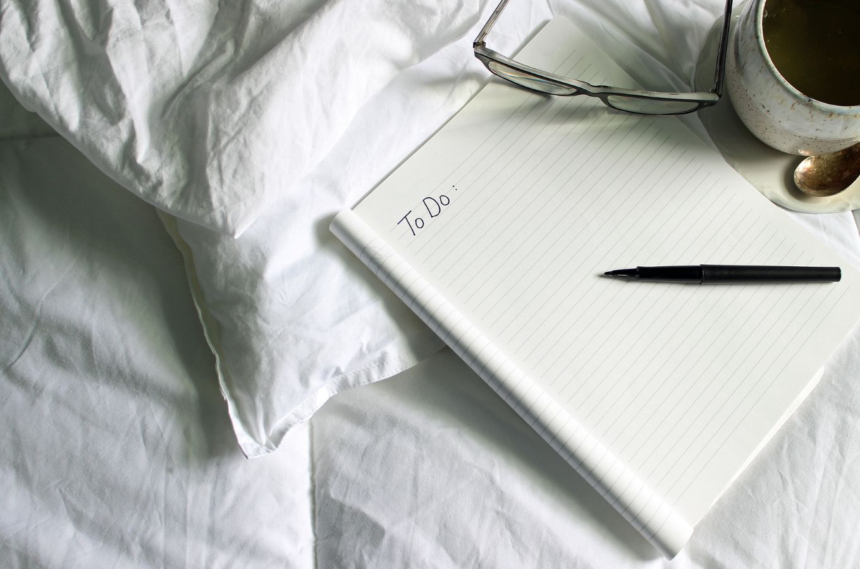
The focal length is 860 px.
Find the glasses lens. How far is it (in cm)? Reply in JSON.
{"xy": [650, 105], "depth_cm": 51.1}
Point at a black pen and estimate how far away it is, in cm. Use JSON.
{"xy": [733, 274], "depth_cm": 48.9}
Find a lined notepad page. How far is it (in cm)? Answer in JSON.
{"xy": [588, 221], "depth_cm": 50.1}
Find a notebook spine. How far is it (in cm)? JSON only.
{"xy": [520, 390], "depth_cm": 46.7}
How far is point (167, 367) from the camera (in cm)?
49.1
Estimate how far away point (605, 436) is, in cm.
47.3
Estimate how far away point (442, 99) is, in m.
0.51
